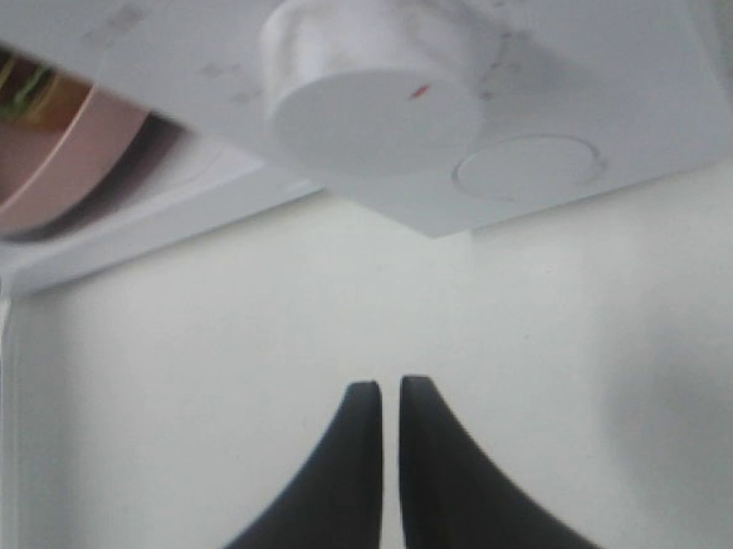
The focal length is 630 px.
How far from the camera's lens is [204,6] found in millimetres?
100

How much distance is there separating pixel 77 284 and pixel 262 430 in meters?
0.18

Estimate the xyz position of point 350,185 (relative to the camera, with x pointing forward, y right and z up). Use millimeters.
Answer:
(165, -4, 24)

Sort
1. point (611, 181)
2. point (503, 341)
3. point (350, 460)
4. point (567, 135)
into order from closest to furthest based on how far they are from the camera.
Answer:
point (350, 460) < point (567, 135) < point (611, 181) < point (503, 341)

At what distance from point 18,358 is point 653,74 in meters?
0.39

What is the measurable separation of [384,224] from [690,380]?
119 mm

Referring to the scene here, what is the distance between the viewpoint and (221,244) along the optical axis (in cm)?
30.0

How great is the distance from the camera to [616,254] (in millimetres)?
187

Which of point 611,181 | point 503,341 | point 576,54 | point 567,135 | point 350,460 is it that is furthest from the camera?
point 503,341

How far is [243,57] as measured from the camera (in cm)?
11.3

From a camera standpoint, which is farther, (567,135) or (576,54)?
(567,135)

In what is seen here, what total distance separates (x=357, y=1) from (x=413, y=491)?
0.233 feet

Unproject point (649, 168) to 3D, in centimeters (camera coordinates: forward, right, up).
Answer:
(16.2, 7.3, 2.7)

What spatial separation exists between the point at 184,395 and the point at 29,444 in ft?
0.43

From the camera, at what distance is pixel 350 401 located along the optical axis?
0.11 meters

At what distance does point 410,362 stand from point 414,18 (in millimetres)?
146

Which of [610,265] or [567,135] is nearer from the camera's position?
[567,135]

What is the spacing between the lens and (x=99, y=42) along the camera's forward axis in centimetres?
10.8

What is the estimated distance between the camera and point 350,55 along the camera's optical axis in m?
0.09

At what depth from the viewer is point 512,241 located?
0.686ft

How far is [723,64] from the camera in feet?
0.59

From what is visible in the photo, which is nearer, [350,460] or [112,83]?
[350,460]

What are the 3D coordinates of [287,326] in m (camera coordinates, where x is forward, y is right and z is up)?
(0.261, -0.033, -0.021)
